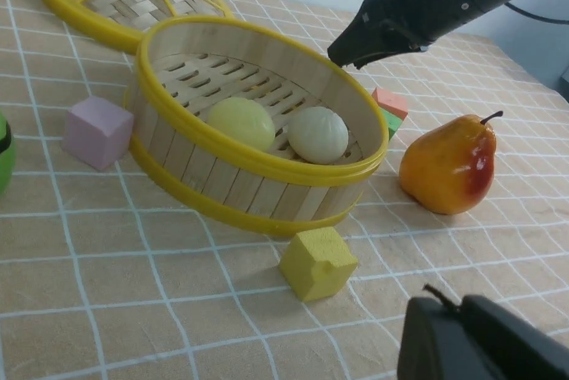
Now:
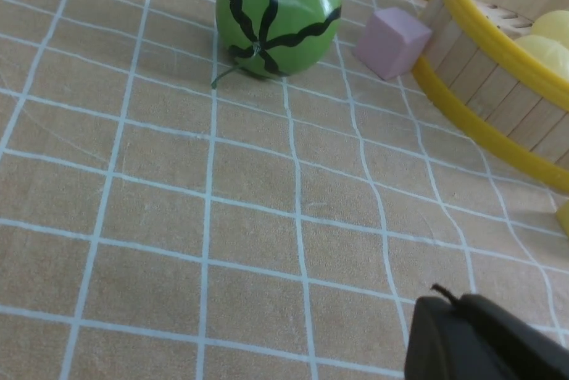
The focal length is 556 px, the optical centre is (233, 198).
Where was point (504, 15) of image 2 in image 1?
[214, 63]
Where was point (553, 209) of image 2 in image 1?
[277, 260]
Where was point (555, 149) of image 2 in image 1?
[266, 206]
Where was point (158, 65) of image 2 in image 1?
out of view
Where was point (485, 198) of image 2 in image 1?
[210, 276]
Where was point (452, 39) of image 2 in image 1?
[152, 121]
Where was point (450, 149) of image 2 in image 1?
[173, 232]
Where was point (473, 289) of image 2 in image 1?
out of view
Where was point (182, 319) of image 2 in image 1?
out of view
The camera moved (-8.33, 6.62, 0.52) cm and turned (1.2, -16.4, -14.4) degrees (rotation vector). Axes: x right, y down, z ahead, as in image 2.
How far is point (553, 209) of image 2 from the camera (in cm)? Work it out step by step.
Same point in image 1: (277, 260)
Lens distortion: small
Without the rotation = (277, 260) rotated by (-1.2, 16.4, 14.4) degrees = (424, 306)
Disparity in x = 424 - 553 = -129 px
Pixels from centre = 424 - 233 = 191 px
Depth = (focal length * move right - pixels from centre * move ahead) / disparity = (556 * (-8.33) - 191 * 0.52) / (-129) = (-4631.48 - 99.32) / (-129) = -4730.8 / (-129) = 36.7 cm
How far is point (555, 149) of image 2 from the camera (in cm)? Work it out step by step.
Same point in image 1: (266, 206)
Lens distortion: small
Without the rotation = (266, 206) rotated by (-1.2, 16.4, 14.4) degrees = (427, 248)
Disparity in x = 427 - 555 = -128 px
Pixels from centre = 427 - 233 = 194 px
Depth = (focal length * move right - pixels from centre * move ahead) / disparity = (556 * (-8.33) - 194 * 0.52) / (-128) = (-4631.48 - 100.88) / (-128) = -4732.36 / (-128) = 37.0 cm
